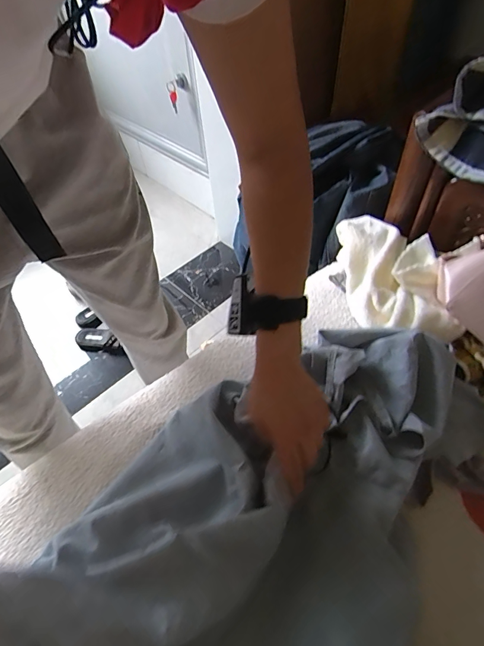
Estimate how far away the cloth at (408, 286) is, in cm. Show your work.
Edges: (337, 225), (462, 333)
Real size ~ 27.8 cm
Size in the image = sqrt((462 - 337)**2 + (333 - 225)**2) = 165 px
Focal length ~ 370 px
Distance from the camera = focal length * real size / size in the image = 370 * 27.8 / 165 = 62.3 cm
